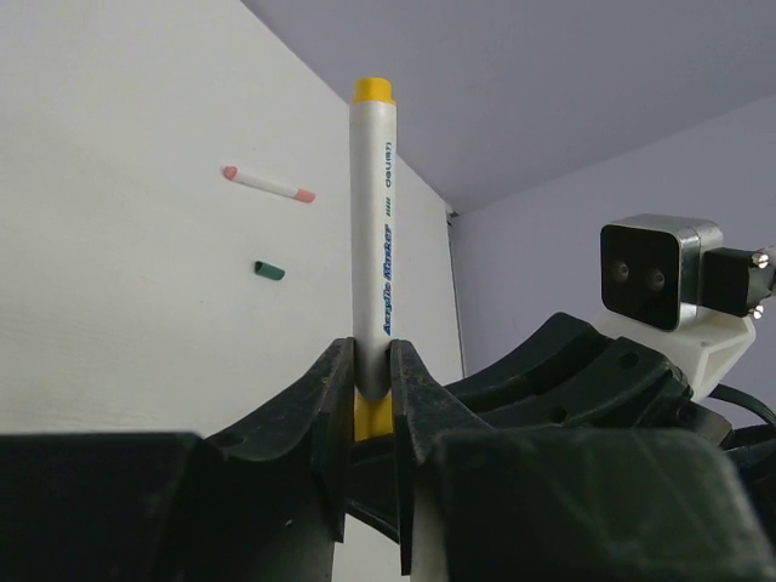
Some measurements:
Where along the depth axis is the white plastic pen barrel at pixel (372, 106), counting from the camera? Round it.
5 inches

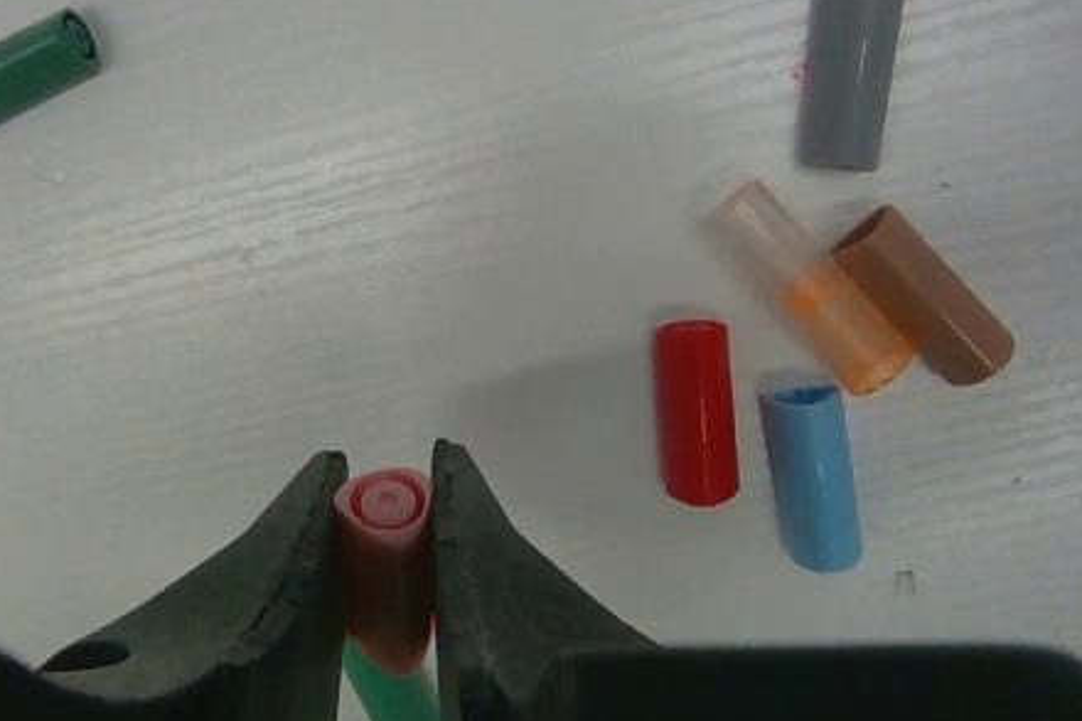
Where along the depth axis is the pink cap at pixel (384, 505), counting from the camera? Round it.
5 inches

